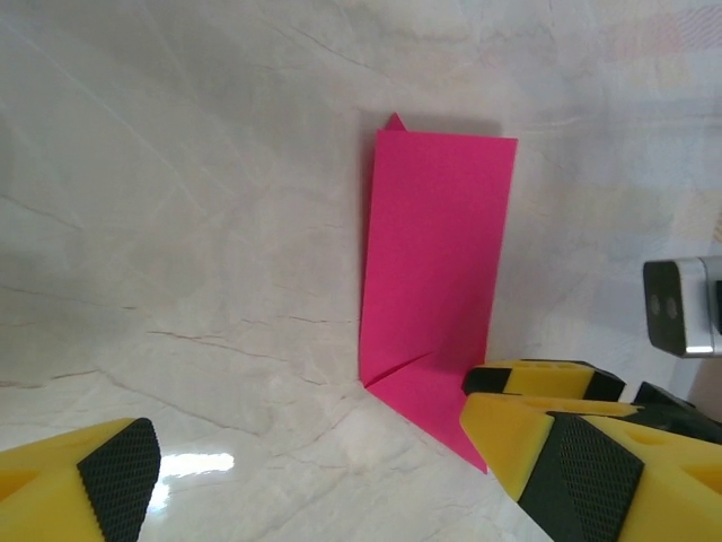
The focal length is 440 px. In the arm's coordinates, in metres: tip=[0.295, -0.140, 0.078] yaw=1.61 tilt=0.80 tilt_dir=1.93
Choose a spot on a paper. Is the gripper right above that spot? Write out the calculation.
Paper: pixel (440, 197)
Going straight down, the gripper lands at: (218, 356)
Gap right in the image ≈ 0.099 m
Gap up in the image ≈ 0.044 m
Image right, in the arm's axes = (cos(yaw), sin(yaw)) = (cos(1.61), sin(1.61)) = (-0.039, 0.999)
Image up, in the arm's axes = (-sin(yaw), cos(yaw)) = (-0.999, -0.039)
Move = gap right · image right + gap up · image up = 0.099 · (-0.039, 0.999) + 0.044 · (-0.999, -0.039) = (-0.048, 0.097) m
New position = tip + move = (0.295, -0.140) + (-0.048, 0.097) = (0.247, -0.043) m
Length of the move = √((-0.048)² + 0.097²) = 0.108 m
Lined up (within 0.02 m)? 0.108 ≥ 0.02, so no
